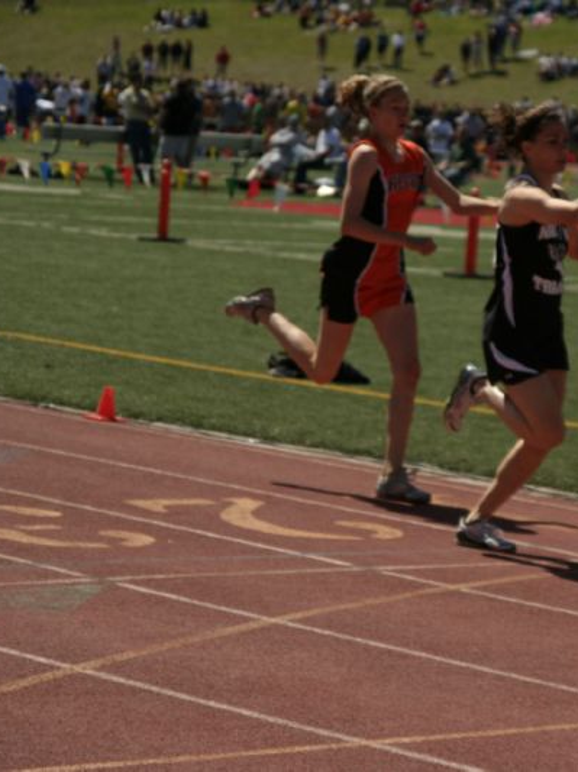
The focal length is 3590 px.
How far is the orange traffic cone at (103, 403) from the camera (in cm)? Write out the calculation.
Edges: (104, 385), (104, 422)
True size ≈ 21.6 cm
Apparent size = 422 − 385 = 37 px
Depth = focal length × true size ÷ apparent size = 3590 × 21.6 ÷ 37 = 2095.8 cm
